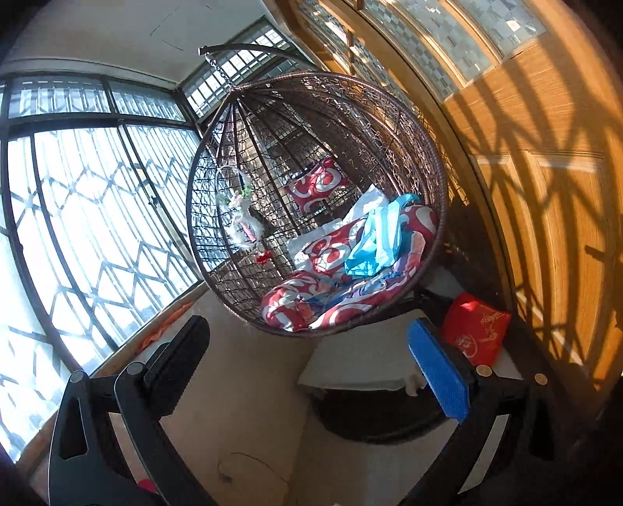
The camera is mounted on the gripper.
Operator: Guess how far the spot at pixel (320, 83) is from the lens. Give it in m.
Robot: 1.036
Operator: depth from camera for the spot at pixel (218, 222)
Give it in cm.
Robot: 104.5
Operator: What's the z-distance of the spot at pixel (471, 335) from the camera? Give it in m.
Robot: 0.786
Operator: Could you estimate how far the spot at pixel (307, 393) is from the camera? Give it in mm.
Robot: 1253
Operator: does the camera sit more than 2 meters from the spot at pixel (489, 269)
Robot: no
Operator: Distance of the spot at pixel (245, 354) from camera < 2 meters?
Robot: yes
